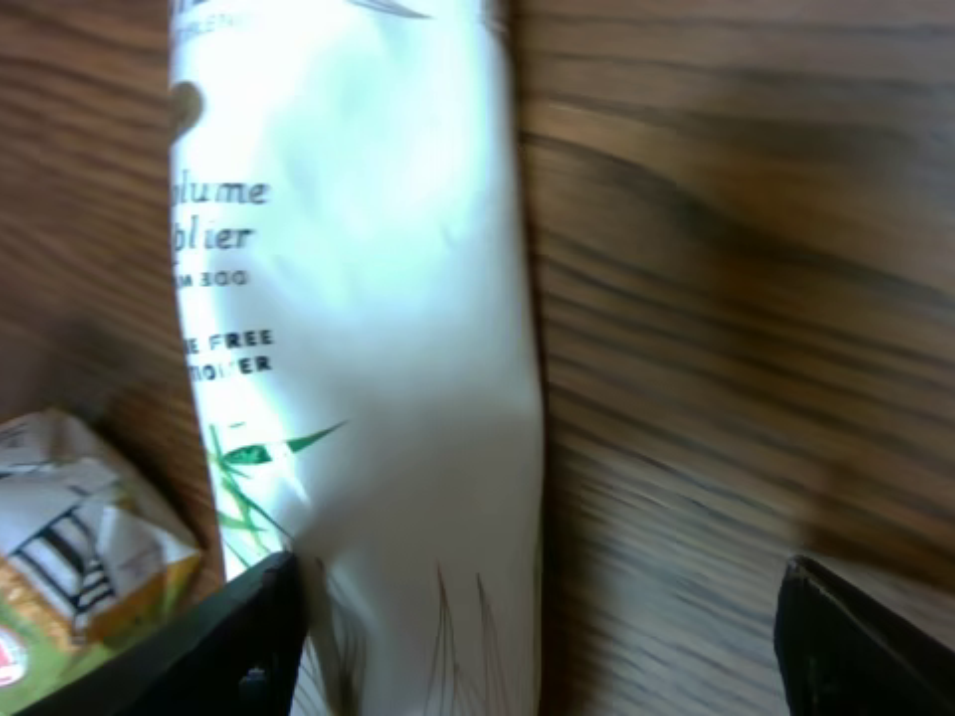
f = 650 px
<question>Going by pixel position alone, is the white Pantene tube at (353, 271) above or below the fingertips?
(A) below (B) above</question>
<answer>(B)</answer>
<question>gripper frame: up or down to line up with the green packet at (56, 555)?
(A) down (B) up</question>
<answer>(A)</answer>
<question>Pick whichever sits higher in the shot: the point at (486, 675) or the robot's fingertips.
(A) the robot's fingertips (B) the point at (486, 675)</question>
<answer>(A)</answer>
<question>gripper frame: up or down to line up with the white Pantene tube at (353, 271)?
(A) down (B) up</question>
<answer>(B)</answer>
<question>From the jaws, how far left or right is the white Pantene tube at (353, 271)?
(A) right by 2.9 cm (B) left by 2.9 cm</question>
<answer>(B)</answer>
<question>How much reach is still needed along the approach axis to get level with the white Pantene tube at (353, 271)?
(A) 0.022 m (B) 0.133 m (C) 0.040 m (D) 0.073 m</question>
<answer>(A)</answer>
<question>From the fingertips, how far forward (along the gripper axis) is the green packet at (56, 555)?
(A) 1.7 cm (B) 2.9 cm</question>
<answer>(B)</answer>
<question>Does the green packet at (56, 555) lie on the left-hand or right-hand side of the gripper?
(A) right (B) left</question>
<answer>(B)</answer>
